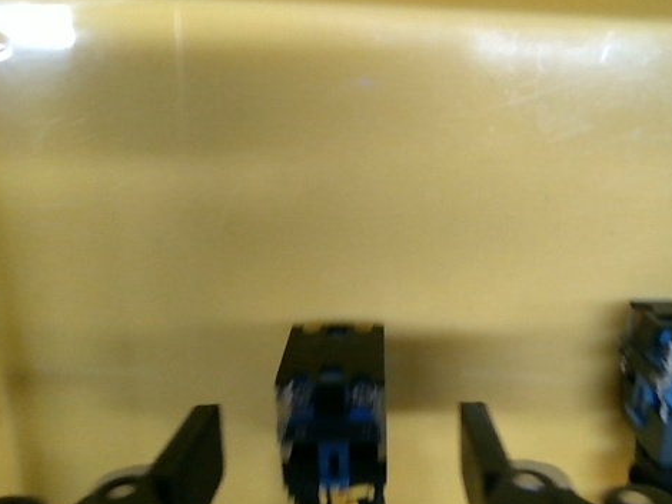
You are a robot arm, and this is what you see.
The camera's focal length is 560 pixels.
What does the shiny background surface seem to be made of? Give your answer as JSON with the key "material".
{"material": "plastic"}
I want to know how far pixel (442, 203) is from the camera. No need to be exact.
I'd say 162 mm.
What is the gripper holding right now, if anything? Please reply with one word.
Nothing
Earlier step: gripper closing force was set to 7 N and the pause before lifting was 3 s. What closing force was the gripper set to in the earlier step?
The gripper's closing force was set to 7 N.
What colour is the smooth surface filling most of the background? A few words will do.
Yellowish tan
